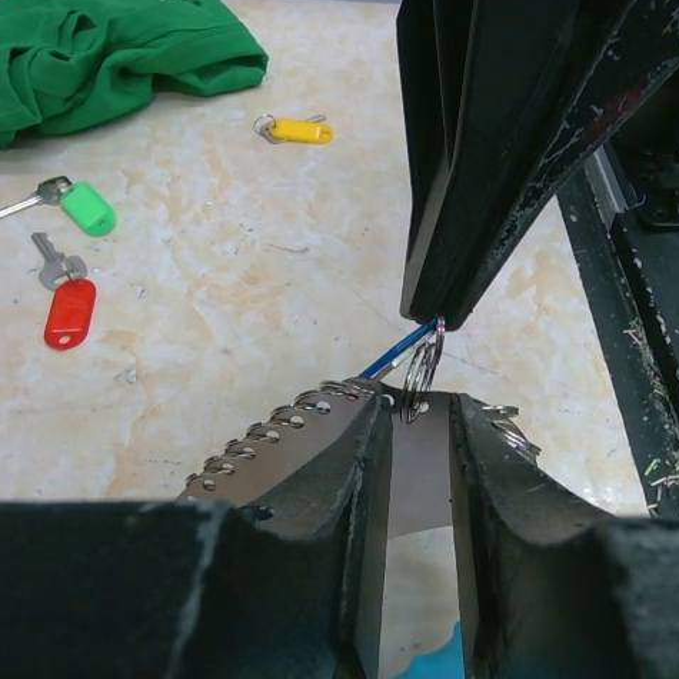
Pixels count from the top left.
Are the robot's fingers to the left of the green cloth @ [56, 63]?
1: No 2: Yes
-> 1
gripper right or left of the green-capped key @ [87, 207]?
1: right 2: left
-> 1
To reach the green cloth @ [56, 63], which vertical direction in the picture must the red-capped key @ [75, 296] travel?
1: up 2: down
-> 1
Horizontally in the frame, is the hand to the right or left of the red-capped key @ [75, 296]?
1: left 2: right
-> 2
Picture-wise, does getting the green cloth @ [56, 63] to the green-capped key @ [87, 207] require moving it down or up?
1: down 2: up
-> 1
